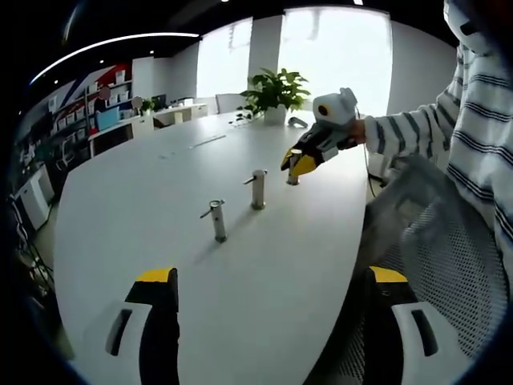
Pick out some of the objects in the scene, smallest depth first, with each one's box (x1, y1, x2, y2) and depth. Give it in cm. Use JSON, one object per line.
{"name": "white desk", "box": [55, 114, 367, 385], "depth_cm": 20.4}
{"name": "green potted plant", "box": [236, 68, 311, 125], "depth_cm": 84.4}
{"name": "gray office chair", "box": [216, 94, 245, 114], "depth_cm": 161.2}
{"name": "white desk", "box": [88, 116, 155, 158], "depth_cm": 193.8}
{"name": "green potted plant", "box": [141, 99, 155, 115], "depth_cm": 219.0}
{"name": "white desk", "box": [153, 103, 208, 126], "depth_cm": 318.3}

